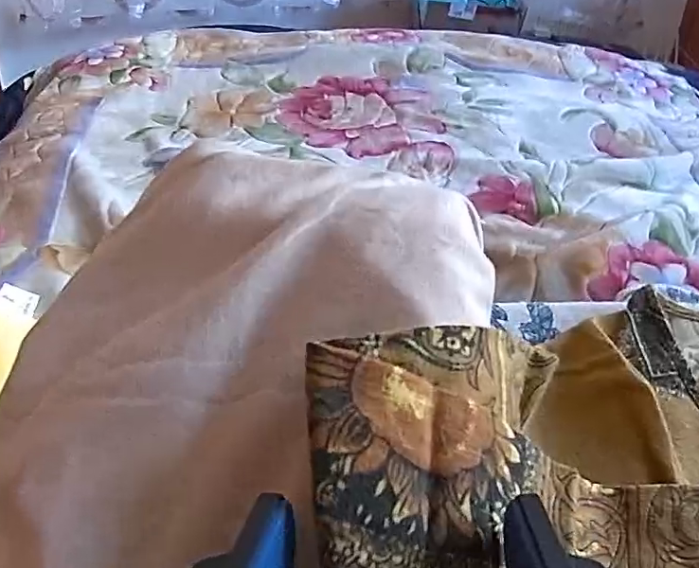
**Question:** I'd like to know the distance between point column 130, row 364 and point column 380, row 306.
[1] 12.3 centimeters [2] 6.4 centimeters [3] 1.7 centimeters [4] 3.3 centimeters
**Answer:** 2

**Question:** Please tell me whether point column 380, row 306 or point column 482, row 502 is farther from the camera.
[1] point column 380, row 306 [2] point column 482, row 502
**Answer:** 1

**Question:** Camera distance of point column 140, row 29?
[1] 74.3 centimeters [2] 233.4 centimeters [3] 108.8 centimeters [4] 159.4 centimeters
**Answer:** 4

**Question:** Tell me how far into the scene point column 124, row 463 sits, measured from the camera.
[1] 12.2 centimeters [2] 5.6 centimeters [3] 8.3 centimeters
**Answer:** 1

